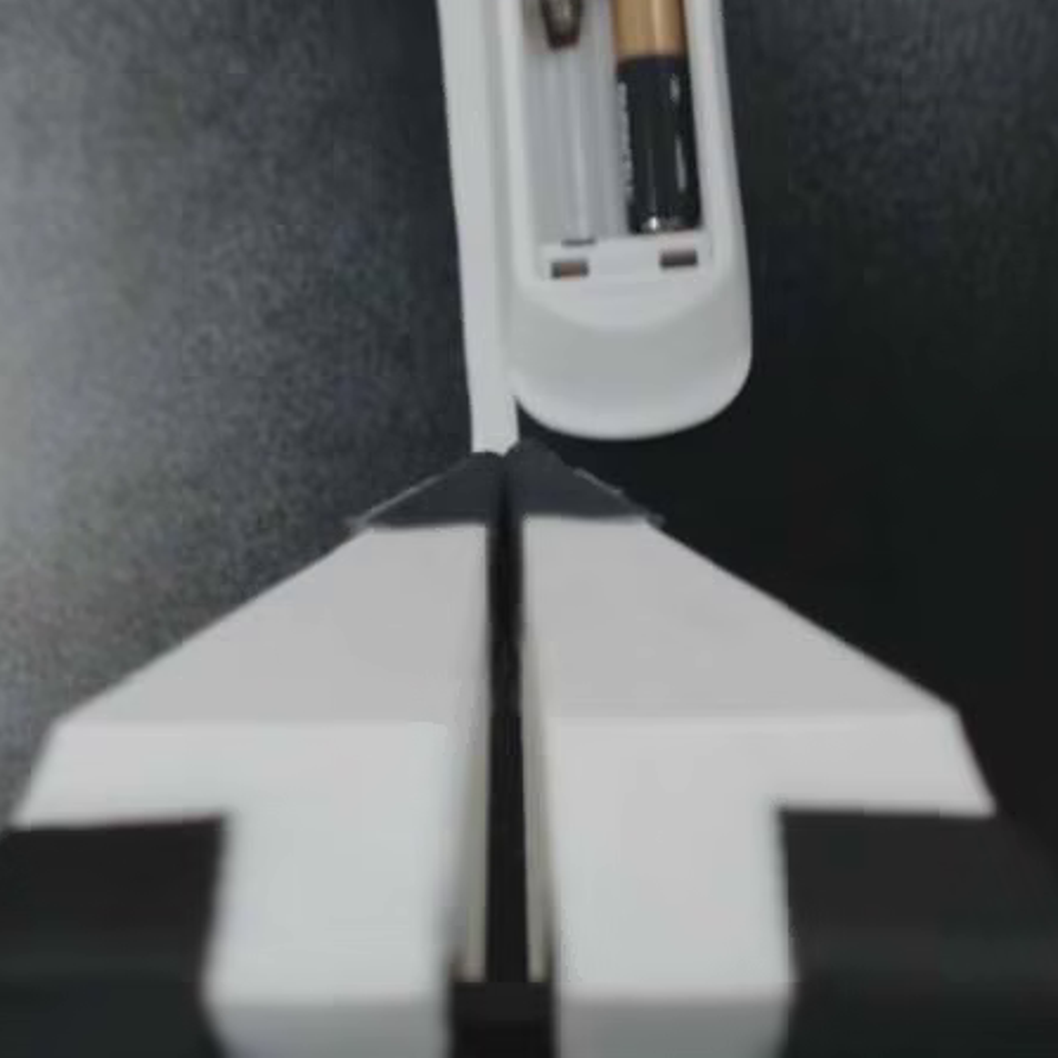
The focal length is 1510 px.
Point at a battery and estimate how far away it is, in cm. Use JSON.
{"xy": [661, 181], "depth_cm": 27.3}
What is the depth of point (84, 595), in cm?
29.7
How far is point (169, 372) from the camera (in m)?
0.299
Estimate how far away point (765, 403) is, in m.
0.293
